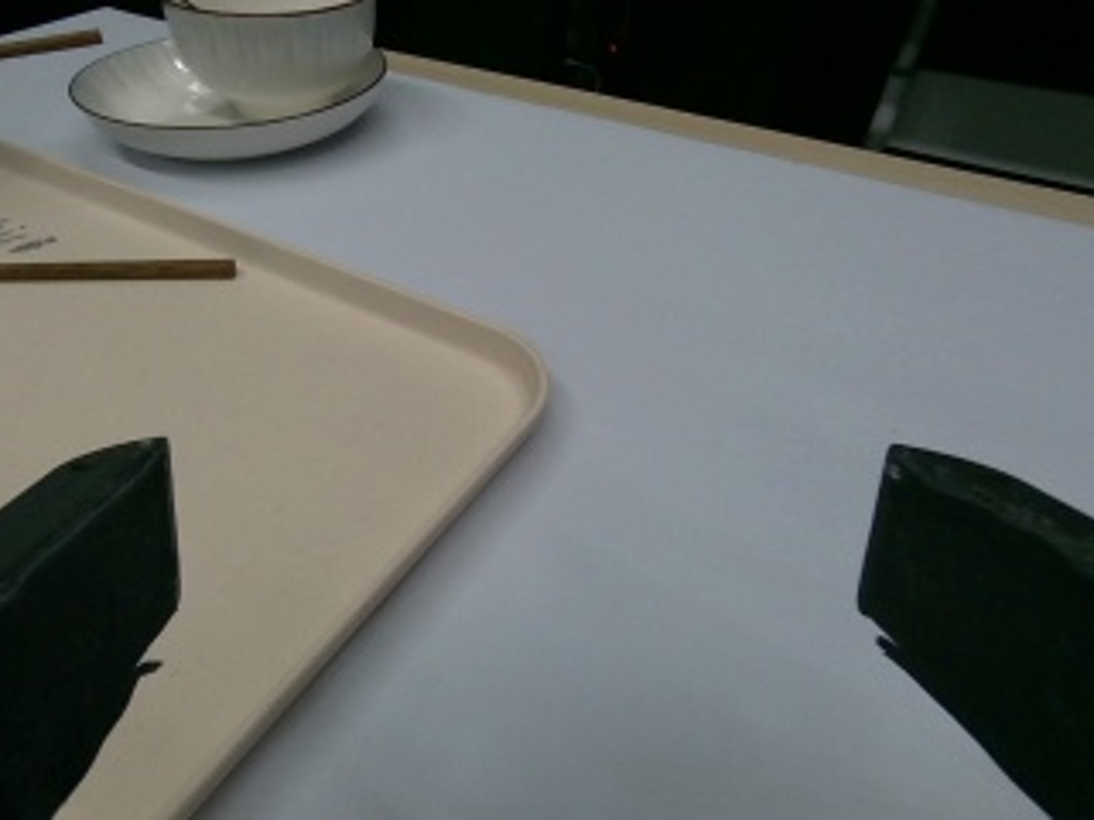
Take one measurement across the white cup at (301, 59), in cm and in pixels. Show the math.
True span ≈ 9.9 cm
Endpoints: (182, 59), (367, 59)
Apparent span = 367 - 182 = 185 px
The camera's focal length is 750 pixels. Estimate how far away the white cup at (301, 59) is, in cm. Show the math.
Distance = focal length · true span / apparent span = 750 · 9.9 / 185 = 40.1 cm
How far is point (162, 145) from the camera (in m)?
0.378
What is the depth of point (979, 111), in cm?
130.6
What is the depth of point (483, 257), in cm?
32.9
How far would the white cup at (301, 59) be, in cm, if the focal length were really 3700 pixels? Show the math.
Distance = focal length · true span / apparent span = 3700 · 9.9 / 185 = 198.0 cm
